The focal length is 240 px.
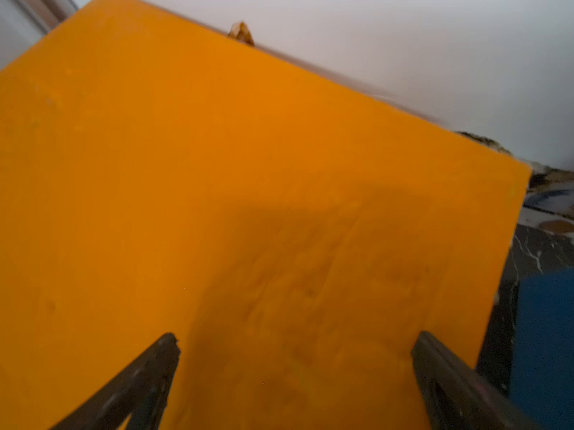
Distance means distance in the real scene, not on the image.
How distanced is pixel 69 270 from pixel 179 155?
7.2 cm

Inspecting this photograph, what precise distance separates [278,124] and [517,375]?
238 mm

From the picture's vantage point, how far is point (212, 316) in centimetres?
10.5

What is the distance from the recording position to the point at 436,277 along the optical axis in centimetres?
9.8

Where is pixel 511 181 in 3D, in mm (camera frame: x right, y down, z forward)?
(105, -15, 107)

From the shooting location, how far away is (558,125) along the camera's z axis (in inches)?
6.94

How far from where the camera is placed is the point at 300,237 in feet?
0.364

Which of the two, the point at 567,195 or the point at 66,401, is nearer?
the point at 66,401

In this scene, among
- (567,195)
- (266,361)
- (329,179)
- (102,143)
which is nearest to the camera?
(266,361)

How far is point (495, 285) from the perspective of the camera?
9.6 centimetres

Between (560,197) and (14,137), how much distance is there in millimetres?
434

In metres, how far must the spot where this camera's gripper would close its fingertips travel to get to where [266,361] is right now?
0.014

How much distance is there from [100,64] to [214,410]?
201mm

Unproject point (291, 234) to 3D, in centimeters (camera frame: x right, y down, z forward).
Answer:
(0.2, 0.8, 11.2)

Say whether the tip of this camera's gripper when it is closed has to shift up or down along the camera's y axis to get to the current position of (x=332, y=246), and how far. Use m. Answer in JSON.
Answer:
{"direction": "up", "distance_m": 0.035}

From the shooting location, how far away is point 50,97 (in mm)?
156

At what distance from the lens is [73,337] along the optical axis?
10.9cm

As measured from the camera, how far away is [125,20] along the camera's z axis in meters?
0.176

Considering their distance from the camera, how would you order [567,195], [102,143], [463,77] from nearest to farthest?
[102,143], [463,77], [567,195]

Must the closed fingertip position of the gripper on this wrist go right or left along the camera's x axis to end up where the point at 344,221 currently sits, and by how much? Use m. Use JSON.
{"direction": "right", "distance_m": 0.022}

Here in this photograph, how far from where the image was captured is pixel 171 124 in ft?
0.463

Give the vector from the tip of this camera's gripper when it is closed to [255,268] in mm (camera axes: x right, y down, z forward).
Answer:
(-18, -26, 12)

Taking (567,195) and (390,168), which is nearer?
(390,168)

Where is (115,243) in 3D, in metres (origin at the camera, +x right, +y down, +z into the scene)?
(-0.082, 0.013, 0.120)

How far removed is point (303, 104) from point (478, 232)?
10.6 centimetres

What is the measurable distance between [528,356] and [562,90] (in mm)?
177
